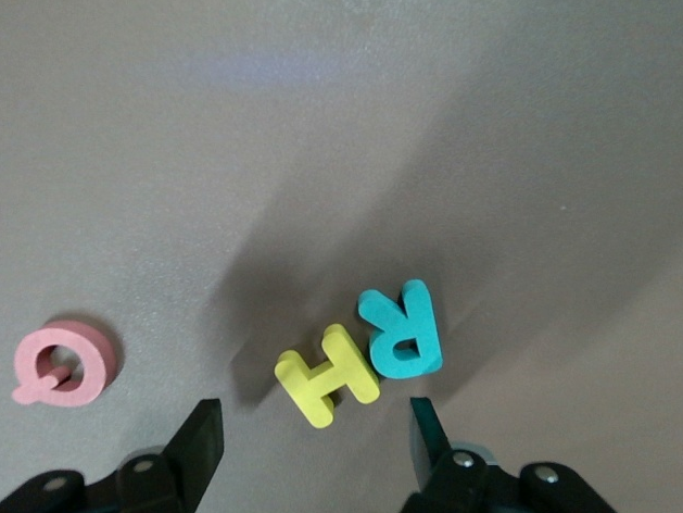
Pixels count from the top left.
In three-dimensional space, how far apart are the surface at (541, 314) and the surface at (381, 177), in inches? 3.1 in
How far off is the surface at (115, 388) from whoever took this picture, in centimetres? 16.3 cm
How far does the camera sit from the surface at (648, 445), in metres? 0.171 m
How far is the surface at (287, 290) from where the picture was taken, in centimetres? 15.3 cm
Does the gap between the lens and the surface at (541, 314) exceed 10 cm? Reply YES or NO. YES
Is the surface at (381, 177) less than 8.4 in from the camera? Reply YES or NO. YES
